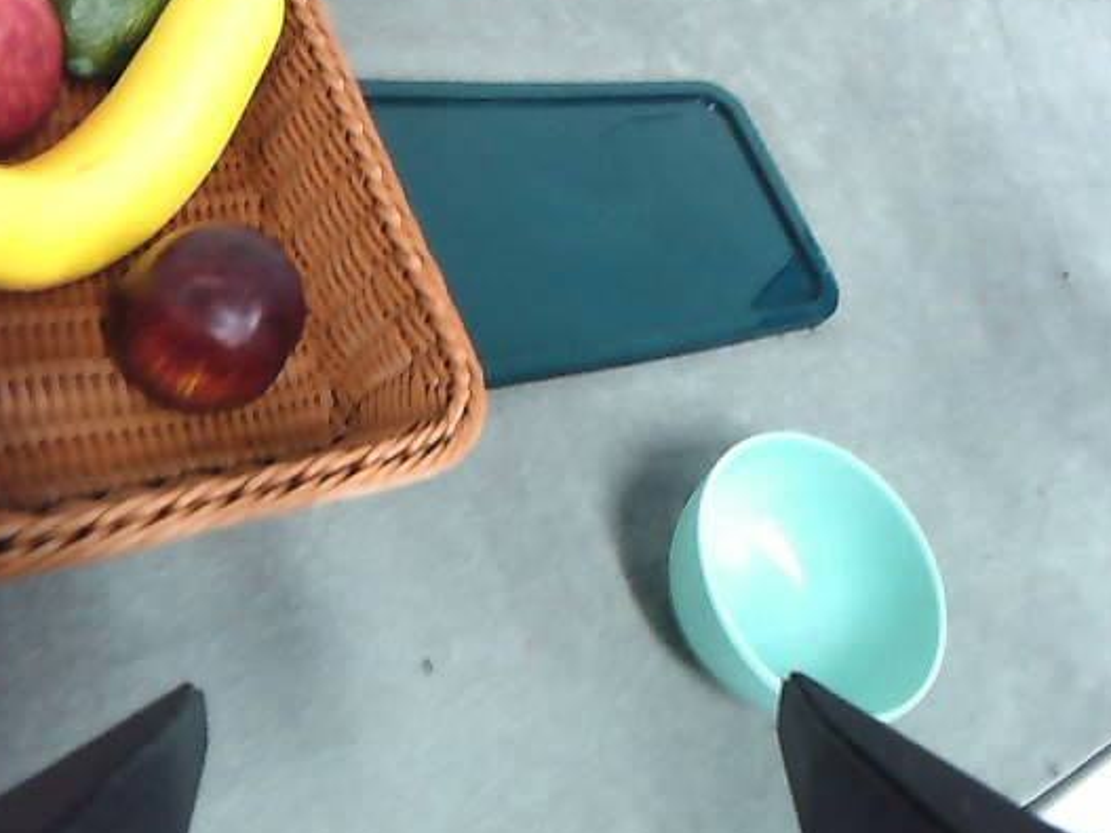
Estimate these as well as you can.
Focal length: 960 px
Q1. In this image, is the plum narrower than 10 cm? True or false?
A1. true

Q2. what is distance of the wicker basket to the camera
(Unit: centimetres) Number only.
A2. 35.1

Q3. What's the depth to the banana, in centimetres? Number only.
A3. 32.9

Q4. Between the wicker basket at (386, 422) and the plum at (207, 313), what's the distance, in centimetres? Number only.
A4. 7.7

